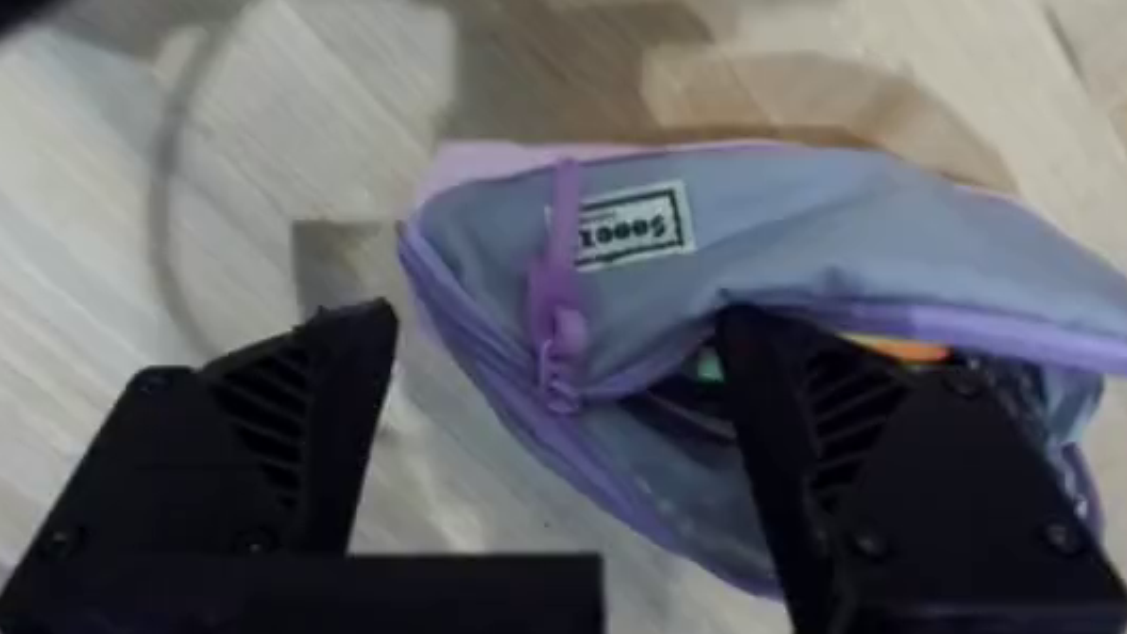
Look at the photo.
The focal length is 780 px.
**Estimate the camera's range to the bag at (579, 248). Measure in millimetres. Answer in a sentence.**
From where the picture was taken, the bag at (579, 248) is about 207 millimetres away.

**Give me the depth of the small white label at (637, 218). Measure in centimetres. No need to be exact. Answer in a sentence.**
From where the picture was taken, the small white label at (637, 218) is about 21 centimetres away.

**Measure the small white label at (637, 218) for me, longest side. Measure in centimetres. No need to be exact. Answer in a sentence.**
Judging from the image, the small white label at (637, 218) is about 3 centimetres long.

